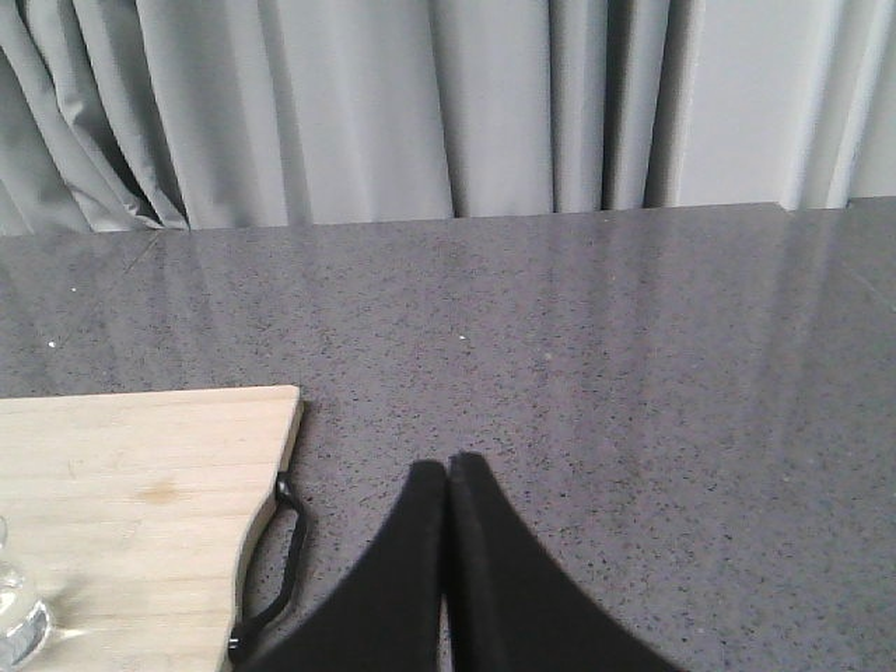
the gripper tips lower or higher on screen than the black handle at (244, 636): higher
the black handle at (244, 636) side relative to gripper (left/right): left
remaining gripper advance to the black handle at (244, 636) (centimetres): 14.8
